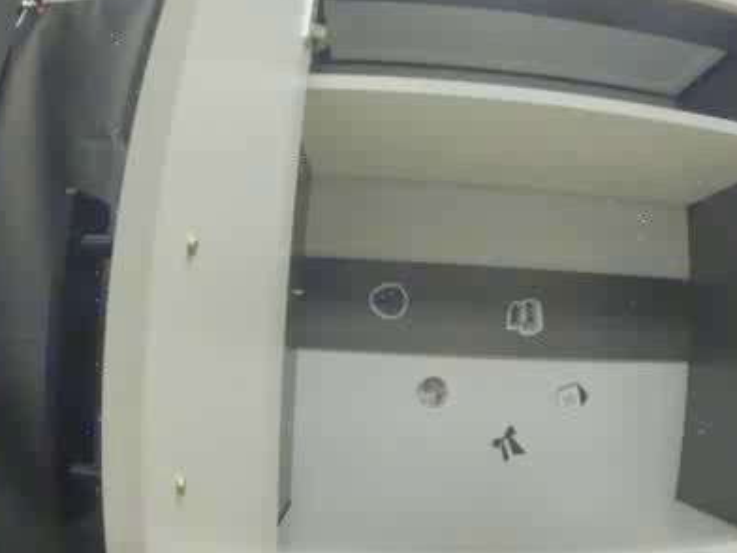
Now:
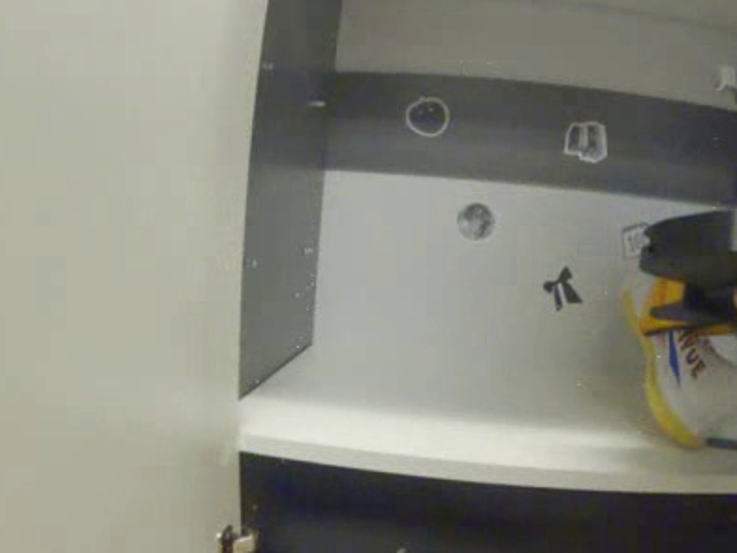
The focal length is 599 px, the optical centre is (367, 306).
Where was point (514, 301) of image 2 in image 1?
[467, 459]
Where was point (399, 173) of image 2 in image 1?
[365, 352]
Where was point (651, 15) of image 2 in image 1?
[577, 198]
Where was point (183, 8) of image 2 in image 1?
[254, 257]
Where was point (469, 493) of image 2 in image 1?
out of view
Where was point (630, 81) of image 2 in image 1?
[560, 260]
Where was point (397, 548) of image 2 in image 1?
out of view
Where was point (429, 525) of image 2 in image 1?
out of view
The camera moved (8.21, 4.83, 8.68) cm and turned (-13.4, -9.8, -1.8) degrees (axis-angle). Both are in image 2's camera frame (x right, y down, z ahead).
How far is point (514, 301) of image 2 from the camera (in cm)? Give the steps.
In image 1: (467, 459)
Lens distortion: too large to triangulate
Depth ≈ 58.0 cm
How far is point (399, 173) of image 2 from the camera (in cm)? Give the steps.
In image 1: (365, 352)
Lens distortion: too large to triangulate
Depth ≈ 57.3 cm
